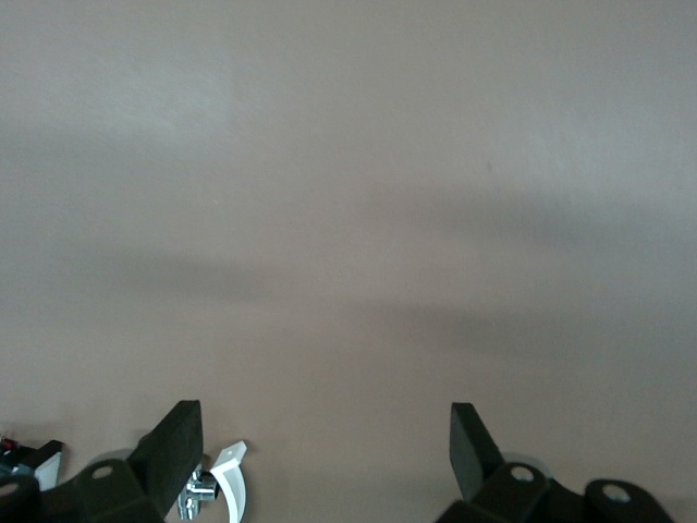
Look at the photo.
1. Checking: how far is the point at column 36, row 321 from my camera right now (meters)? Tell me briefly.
The point at column 36, row 321 lies at roughly 0.345 meters from the camera.
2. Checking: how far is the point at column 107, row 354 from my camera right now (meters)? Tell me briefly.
The point at column 107, row 354 lies at roughly 0.352 meters from the camera.
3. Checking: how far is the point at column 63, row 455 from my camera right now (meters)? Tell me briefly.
The point at column 63, row 455 lies at roughly 0.377 meters from the camera.
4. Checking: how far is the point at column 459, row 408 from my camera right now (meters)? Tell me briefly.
The point at column 459, row 408 lies at roughly 0.144 meters from the camera.
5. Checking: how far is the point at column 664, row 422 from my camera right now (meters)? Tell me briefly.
The point at column 664, row 422 lies at roughly 0.362 meters from the camera.
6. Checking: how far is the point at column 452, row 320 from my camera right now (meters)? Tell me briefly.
The point at column 452, row 320 lies at roughly 0.340 meters from the camera.
